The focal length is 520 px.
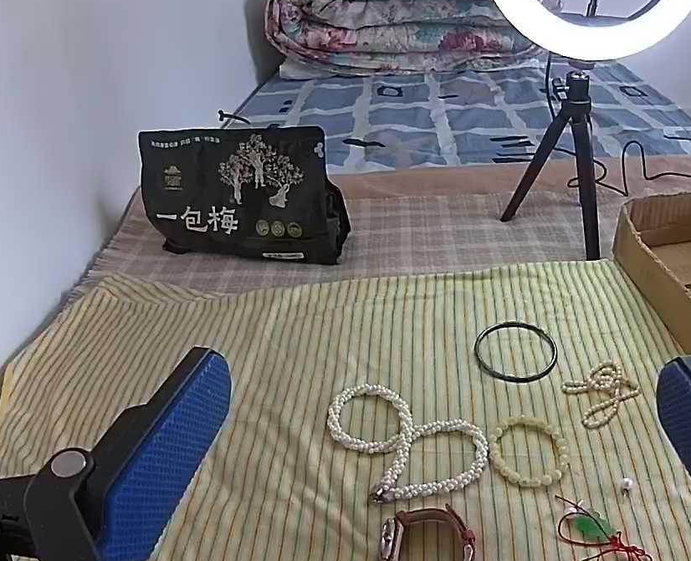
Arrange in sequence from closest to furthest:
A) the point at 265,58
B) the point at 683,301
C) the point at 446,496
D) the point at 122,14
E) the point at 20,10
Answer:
the point at 446,496 → the point at 683,301 → the point at 20,10 → the point at 122,14 → the point at 265,58

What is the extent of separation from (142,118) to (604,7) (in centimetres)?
157.8

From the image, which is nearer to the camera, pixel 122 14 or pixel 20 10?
pixel 20 10

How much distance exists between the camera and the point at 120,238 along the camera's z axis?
0.632 meters

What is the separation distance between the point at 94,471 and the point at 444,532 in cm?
27.9

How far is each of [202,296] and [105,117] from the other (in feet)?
1.011

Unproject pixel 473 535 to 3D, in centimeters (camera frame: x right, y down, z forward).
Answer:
(7.0, 15.7, 27.9)

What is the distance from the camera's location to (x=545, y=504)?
0.302 meters

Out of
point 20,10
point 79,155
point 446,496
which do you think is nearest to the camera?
point 446,496

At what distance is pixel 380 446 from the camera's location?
1.174 ft

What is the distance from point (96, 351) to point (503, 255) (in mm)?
431

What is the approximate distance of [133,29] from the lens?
25.92 inches

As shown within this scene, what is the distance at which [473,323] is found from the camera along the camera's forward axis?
17.75 inches

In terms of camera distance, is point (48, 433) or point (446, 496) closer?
point (446, 496)

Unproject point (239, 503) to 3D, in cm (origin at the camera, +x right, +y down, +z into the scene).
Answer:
(-7.9, 15.7, 33.4)

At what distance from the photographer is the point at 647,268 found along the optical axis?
0.411 m

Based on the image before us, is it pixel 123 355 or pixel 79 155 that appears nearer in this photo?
pixel 123 355

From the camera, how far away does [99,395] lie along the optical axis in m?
0.416

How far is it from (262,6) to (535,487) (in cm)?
133.8

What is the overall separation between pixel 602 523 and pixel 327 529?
0.178 m

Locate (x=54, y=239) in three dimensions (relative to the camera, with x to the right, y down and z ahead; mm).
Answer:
(-342, -35, 532)

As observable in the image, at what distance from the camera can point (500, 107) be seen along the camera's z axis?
3.173 ft

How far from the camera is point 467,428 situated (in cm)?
35.9
